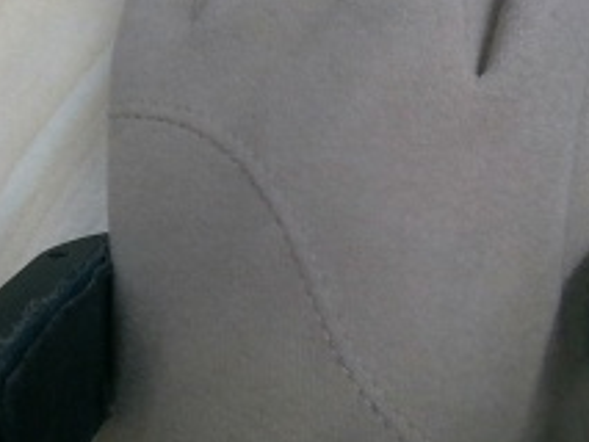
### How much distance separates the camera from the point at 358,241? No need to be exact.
0.09 meters

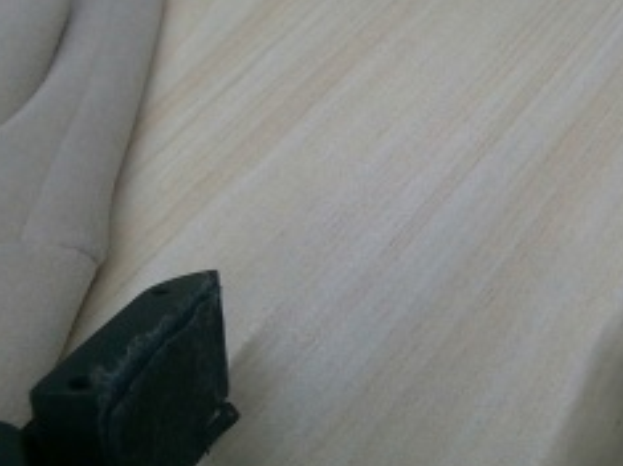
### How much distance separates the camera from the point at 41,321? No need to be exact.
0.12 meters

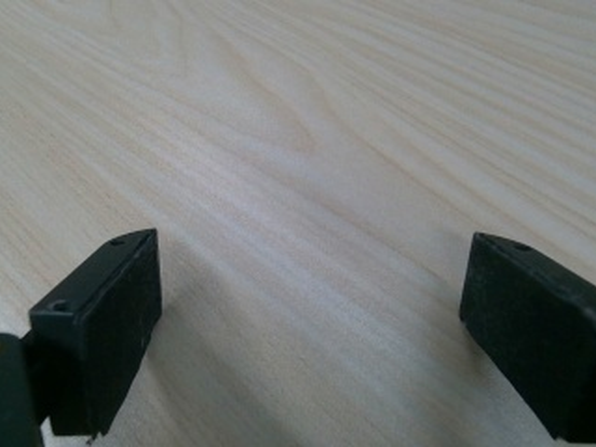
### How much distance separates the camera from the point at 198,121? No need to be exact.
0.13 meters

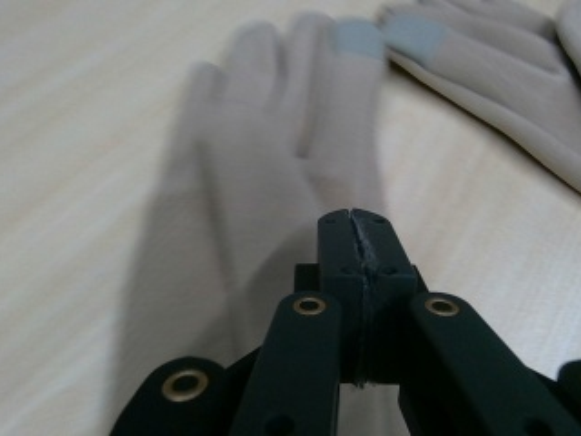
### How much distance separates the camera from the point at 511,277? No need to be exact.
0.14 meters

